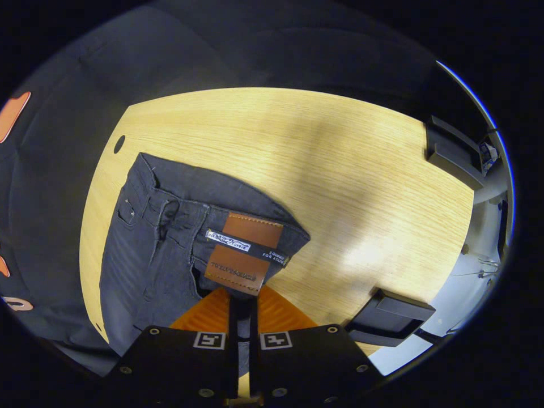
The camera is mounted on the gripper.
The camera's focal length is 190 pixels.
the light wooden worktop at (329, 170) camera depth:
164 mm
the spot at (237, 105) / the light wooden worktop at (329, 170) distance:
164 mm
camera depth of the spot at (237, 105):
217 mm
